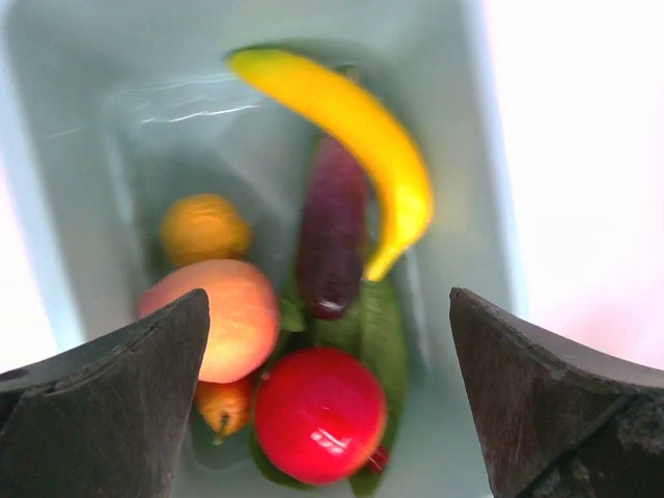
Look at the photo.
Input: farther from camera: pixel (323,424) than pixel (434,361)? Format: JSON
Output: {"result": false}
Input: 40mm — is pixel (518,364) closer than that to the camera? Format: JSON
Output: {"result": false}
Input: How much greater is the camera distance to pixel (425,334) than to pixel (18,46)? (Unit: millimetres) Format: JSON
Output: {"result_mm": 152}
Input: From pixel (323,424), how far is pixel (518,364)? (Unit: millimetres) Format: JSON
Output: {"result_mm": 143}
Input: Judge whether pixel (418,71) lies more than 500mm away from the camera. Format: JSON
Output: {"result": false}
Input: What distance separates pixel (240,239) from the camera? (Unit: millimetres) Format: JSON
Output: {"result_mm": 263}
